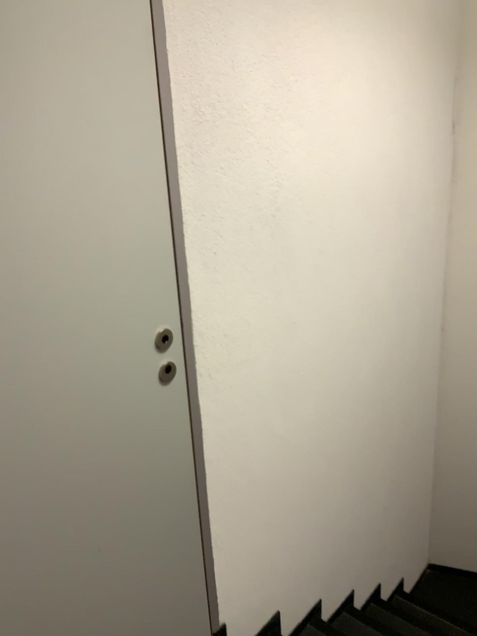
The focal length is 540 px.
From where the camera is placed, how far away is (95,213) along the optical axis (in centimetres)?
109

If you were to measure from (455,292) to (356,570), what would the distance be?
1.34 m

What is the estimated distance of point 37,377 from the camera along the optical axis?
1045 millimetres

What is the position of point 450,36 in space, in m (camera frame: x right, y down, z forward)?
(0.88, -1.17, 2.25)

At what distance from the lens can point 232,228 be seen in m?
1.40

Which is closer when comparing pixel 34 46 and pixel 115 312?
pixel 34 46

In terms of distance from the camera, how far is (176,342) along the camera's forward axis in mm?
1319

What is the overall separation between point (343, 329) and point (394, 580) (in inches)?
62.6

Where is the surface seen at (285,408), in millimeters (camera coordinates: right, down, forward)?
(149, 286, 1727)

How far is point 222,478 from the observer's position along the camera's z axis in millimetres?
1548

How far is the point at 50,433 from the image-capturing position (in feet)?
3.57

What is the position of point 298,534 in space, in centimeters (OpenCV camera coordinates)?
(21, 76, 192)

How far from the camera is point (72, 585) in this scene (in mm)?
1190

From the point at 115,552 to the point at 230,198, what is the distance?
0.90m

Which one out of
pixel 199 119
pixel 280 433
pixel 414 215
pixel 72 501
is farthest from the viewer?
pixel 414 215

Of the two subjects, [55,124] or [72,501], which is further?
[72,501]

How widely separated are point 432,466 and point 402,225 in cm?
146

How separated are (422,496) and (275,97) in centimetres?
230

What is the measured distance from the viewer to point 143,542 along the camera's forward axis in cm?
134

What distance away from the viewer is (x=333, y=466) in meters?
2.04

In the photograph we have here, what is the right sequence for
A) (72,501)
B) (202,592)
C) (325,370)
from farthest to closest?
(325,370) > (202,592) > (72,501)

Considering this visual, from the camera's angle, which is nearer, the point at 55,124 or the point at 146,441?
the point at 55,124

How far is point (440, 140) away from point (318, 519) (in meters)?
1.64
